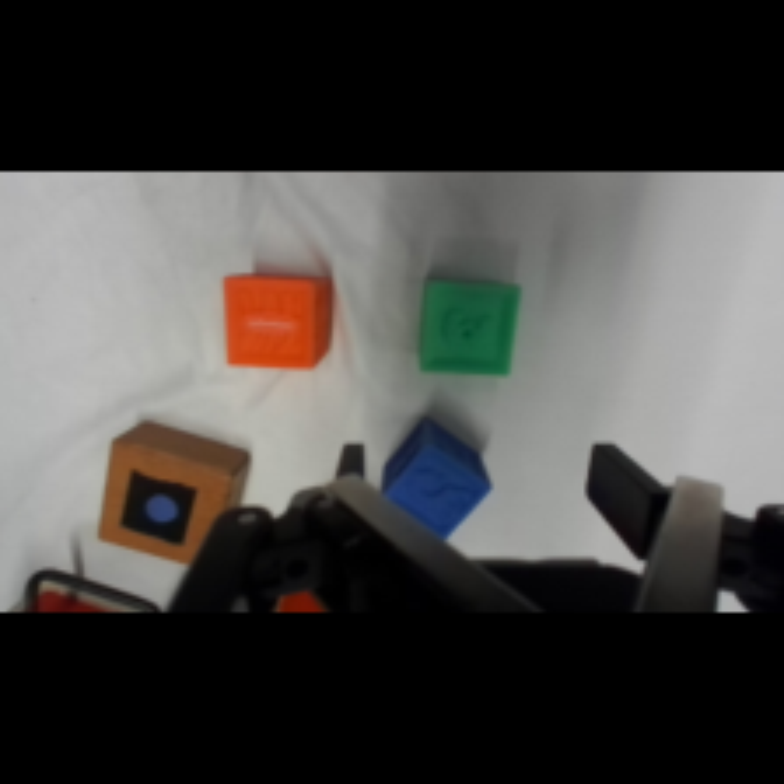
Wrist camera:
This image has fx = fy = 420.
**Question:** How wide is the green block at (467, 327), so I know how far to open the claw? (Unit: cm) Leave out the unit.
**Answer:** 5.5

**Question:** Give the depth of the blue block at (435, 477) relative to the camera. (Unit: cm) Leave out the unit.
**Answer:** 28.4

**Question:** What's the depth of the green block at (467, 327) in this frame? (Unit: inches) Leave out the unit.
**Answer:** 10.2

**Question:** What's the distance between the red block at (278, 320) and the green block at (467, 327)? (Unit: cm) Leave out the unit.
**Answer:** 11.5

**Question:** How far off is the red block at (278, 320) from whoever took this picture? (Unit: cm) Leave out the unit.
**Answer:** 25.7

